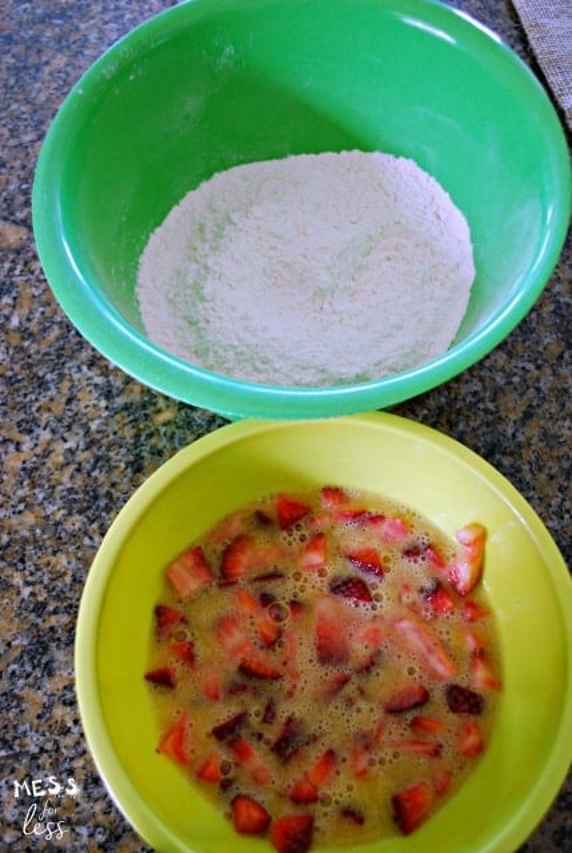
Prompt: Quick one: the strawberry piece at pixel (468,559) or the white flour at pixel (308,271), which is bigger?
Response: the white flour

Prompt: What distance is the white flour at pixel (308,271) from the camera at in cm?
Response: 65.8 cm

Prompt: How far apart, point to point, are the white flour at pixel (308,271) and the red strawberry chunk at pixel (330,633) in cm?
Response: 19.3 cm

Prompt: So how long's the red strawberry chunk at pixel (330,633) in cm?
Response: 3.2 cm

